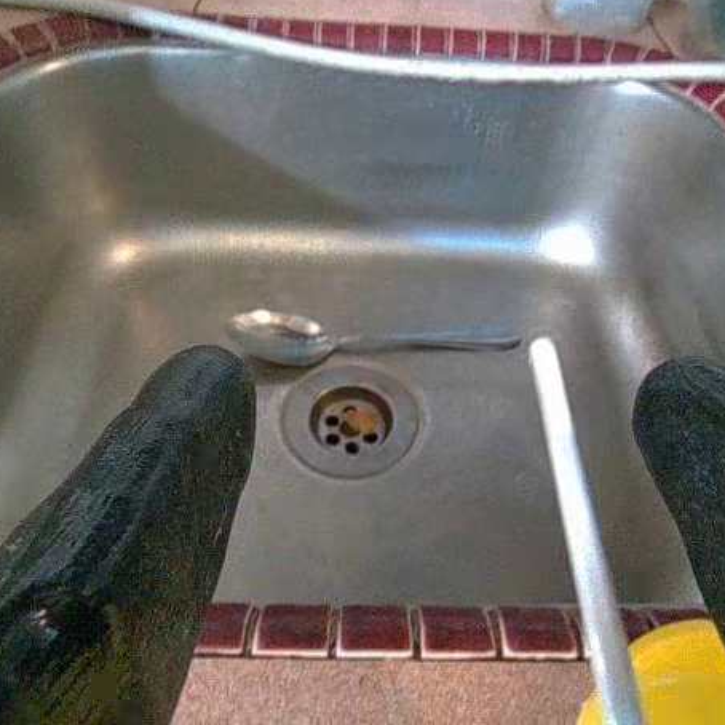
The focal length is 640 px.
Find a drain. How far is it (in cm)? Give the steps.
Pixel: (350, 417)
Edge pixels: (283, 422), (417, 422)
Span in pixels = 417 - 283 = 134 px
Actual span ≈ 8.1 cm
Depth = focal length · actual span / span in pixels = 640 · 8.1 / 134 = 38.7 cm
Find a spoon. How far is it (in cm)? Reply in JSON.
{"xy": [278, 337], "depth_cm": 40.4}
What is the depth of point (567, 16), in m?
0.383
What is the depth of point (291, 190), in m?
0.434
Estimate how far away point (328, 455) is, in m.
0.372
